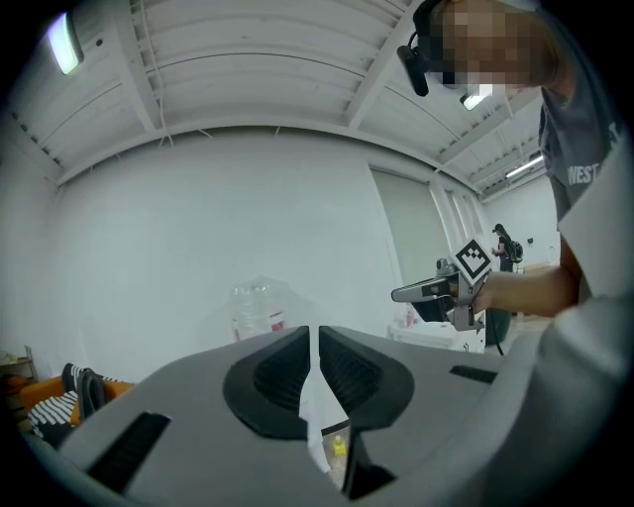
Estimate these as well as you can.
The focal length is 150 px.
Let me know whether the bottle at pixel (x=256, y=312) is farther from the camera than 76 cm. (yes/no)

no

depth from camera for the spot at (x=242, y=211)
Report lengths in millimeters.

Estimated at 910 mm.

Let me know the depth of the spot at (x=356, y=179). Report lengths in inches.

Looks like 49.3 in.

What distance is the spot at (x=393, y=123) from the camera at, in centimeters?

About 121.5 cm.

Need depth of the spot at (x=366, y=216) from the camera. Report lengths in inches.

46.6 in, roughly.

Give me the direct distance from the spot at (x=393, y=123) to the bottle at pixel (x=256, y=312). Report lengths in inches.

roughly 82.6 in

